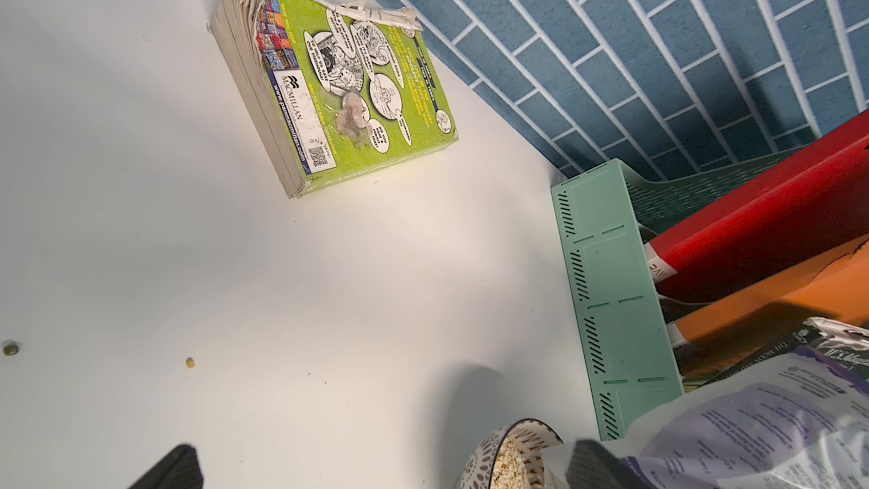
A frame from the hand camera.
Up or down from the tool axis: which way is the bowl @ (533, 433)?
down

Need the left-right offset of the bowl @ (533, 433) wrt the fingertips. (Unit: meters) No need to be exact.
0.10 meters to the right

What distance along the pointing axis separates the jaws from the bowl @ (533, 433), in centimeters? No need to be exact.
12 centimeters

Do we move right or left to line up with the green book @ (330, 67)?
left

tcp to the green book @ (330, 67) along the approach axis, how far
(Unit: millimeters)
225 millimeters

